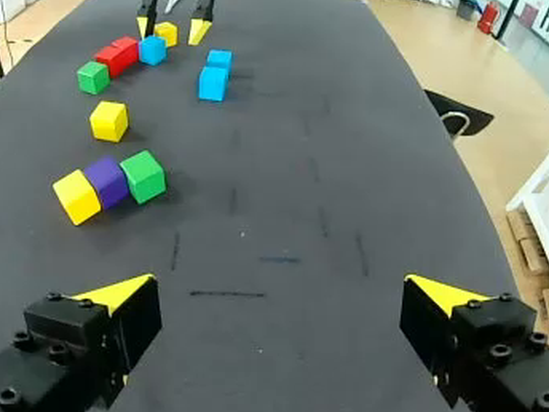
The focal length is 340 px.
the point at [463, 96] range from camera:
2.11 m
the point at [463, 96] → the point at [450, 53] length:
0.82 m
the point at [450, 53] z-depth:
2.60 m
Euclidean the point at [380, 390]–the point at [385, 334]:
0.05 m
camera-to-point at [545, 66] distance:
2.76 m
